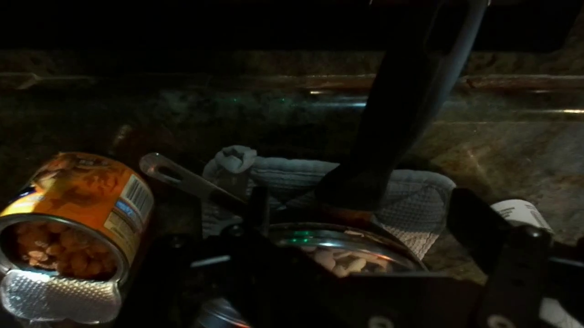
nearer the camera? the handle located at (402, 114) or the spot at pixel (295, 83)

The handle located at (402, 114) is closer.

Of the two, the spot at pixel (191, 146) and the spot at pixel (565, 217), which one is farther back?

Looks like the spot at pixel (565, 217).

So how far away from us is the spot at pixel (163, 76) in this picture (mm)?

The depth is 381mm.

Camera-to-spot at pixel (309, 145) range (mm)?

About 238mm from the camera.

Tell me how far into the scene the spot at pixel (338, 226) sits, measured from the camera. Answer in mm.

That's 210mm.

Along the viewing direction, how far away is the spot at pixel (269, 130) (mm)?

Approximately 230mm.

